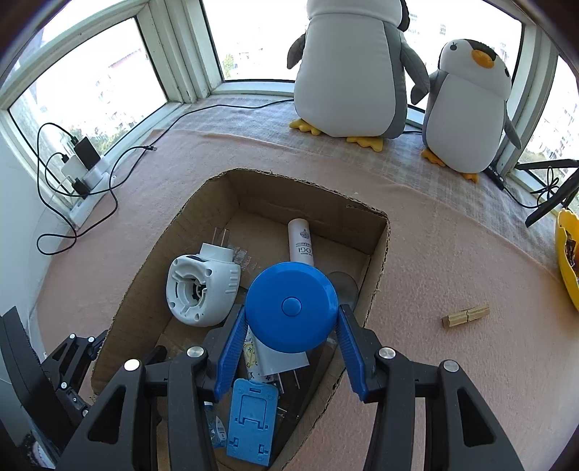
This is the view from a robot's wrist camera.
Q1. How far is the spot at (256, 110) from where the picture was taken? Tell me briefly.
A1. The camera is separated from the spot at (256, 110) by 37.8 centimeters.

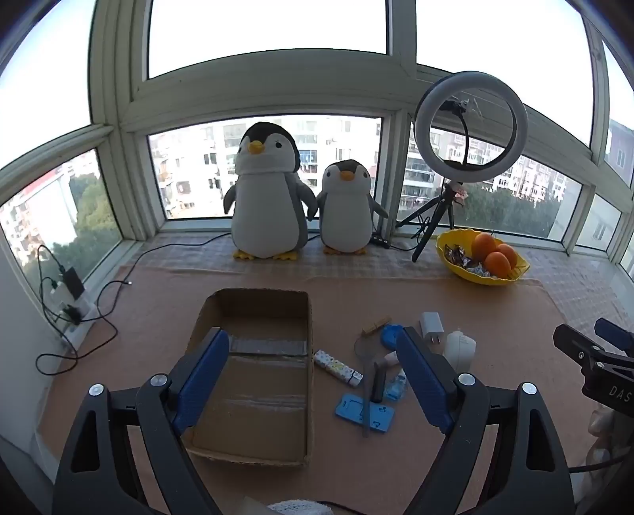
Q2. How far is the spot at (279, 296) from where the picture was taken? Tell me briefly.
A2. The camera is separated from the spot at (279, 296) by 39.0 centimeters.

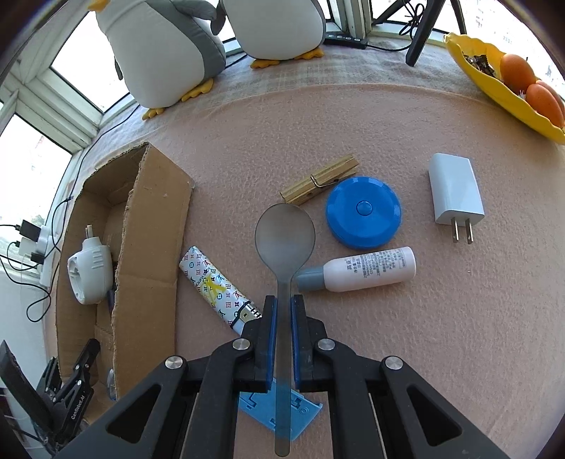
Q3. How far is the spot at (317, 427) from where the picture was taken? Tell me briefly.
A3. The camera is separated from the spot at (317, 427) by 10.8 centimeters.

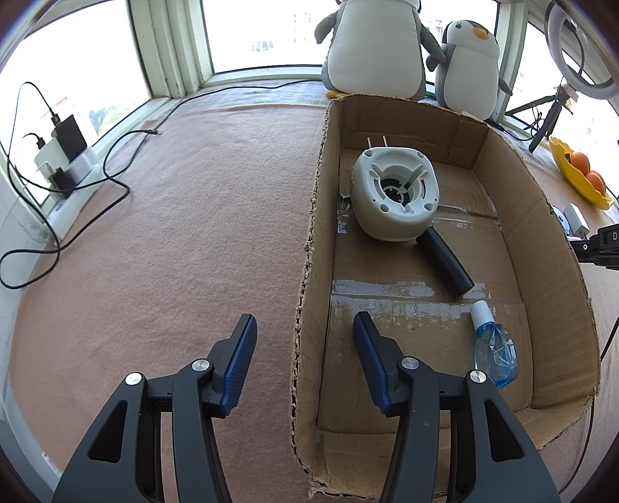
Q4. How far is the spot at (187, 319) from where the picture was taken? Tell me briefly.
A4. The camera is separated from the spot at (187, 319) by 13.6 centimeters.

